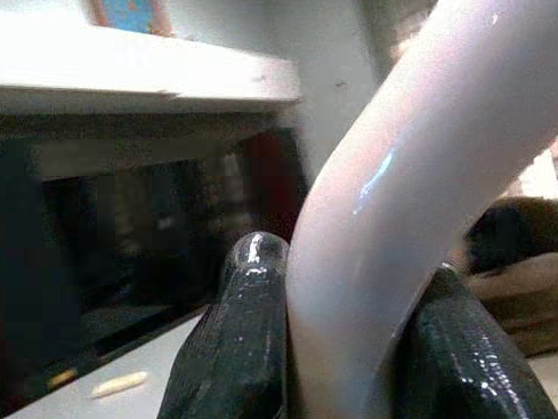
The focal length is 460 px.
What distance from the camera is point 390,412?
0.228 feet

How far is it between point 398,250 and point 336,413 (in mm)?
28

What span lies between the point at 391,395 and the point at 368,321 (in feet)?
0.048

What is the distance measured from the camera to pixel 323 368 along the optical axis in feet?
0.218

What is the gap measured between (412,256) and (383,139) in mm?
16

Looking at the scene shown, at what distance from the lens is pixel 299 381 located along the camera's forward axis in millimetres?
69

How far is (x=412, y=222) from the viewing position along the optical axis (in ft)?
0.195

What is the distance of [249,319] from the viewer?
0.213 ft

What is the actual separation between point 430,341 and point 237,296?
0.029 m

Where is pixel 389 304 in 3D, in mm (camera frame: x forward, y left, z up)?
(62, -15, -13)

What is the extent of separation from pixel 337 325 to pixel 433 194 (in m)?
0.022

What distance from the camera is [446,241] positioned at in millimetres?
61

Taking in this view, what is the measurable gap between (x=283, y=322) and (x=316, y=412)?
0.050ft

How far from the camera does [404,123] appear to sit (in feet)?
0.198

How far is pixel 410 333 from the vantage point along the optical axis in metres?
0.064

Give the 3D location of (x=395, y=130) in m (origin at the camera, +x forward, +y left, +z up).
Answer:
(0.061, -0.015, 0.010)

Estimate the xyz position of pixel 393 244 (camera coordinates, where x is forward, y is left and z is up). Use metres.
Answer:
(0.060, -0.015, -0.005)

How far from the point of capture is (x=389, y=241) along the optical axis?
60 mm
